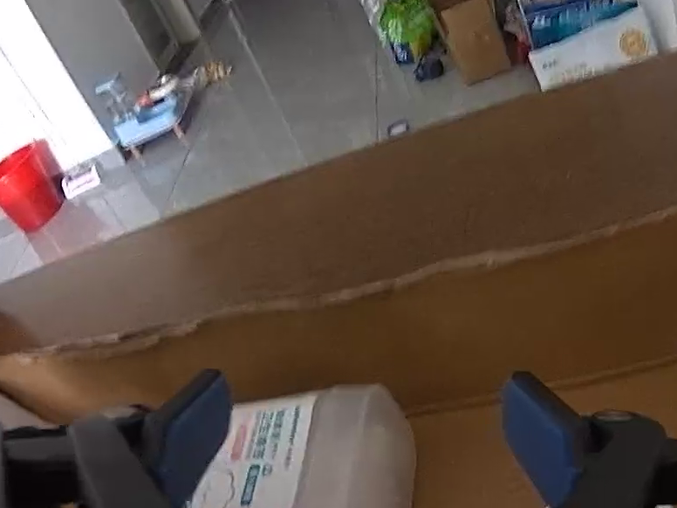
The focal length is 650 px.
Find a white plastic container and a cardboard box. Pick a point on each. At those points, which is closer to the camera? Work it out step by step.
White plastic container: at (311, 477), depth ≈ 17.8 cm
Cardboard box: at (465, 11), depth ≈ 188.0 cm
Comparison: 17.8 < 188.0
Answer: white plastic container
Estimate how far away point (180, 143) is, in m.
2.598
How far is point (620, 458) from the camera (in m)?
0.080
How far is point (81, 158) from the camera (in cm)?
263.0
